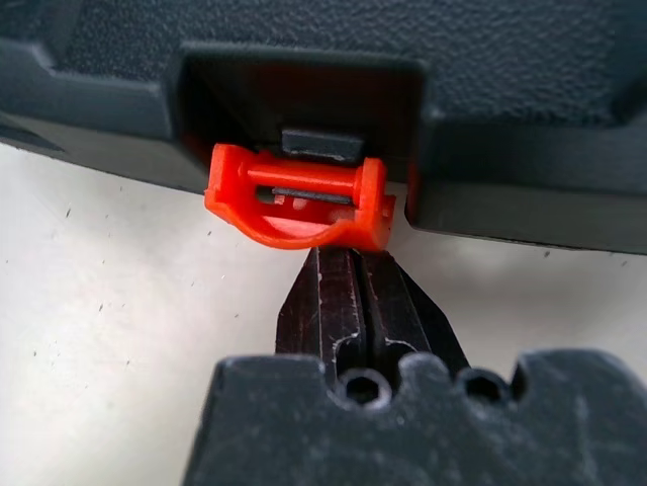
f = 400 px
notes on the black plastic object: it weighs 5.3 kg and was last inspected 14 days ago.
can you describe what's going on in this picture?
a dark gripper reaches in from the bottom, with its narrow jaws right up against a bright red-orange plastic piece. that piece sits at a recess in the edge of a black textured plastic object. everything is over a pale surface with small dark specks on it.
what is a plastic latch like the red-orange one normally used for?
it's normally used to hold a lid or case shut.
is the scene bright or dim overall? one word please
bright
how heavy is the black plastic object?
it weighs 5.3 kg.
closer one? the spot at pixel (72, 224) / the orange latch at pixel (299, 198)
the orange latch at pixel (299, 198)
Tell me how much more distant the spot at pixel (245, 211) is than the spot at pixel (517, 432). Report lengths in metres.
roughly 0.025 meters
